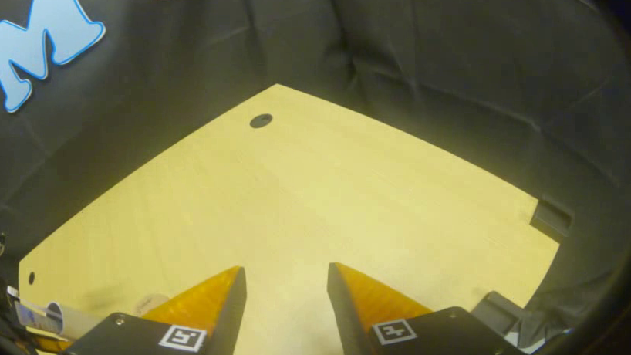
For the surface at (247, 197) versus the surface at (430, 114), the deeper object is the surface at (430, 114).
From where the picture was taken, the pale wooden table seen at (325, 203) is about 15in away.
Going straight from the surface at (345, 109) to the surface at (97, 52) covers 23in.
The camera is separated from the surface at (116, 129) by 19in.
